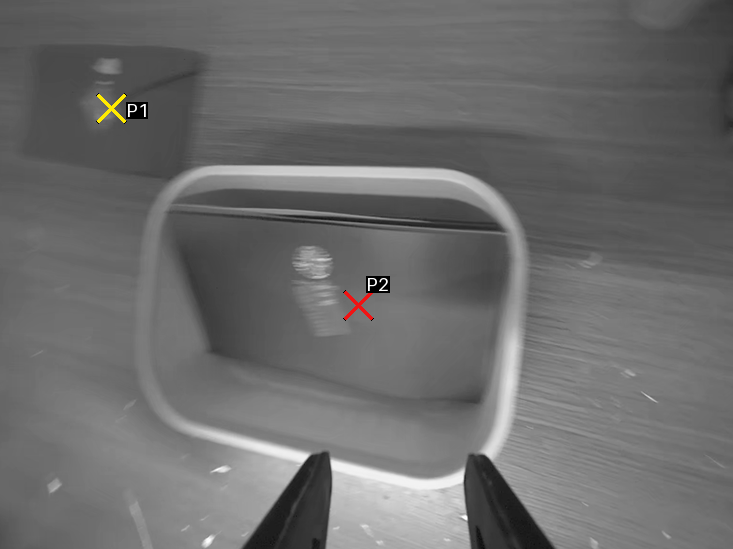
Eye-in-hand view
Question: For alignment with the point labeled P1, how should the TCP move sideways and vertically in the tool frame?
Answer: 298 mm to the left / 95 mm up

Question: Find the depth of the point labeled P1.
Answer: approx. 318 mm

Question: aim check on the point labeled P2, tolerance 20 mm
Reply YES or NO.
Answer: NO

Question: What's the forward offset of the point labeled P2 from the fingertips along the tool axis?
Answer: approx. 105 mm

